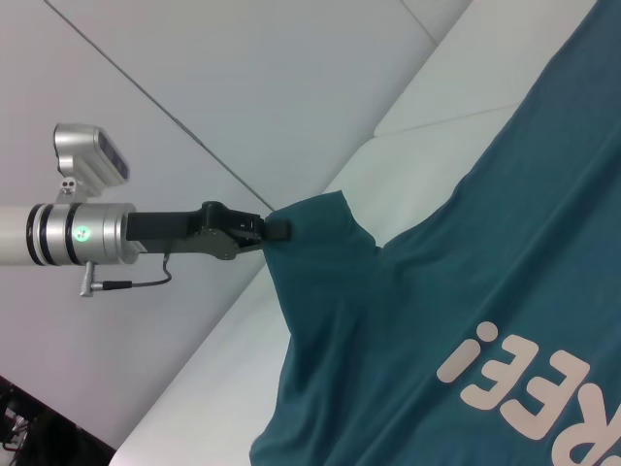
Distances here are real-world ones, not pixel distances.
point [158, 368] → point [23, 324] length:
18 centimeters.
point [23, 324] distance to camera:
76 centimeters.
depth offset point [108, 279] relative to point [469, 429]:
44 centimeters.
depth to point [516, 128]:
55 centimeters.
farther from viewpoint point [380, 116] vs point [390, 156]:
Point [380, 116].
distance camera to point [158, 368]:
83 centimeters.
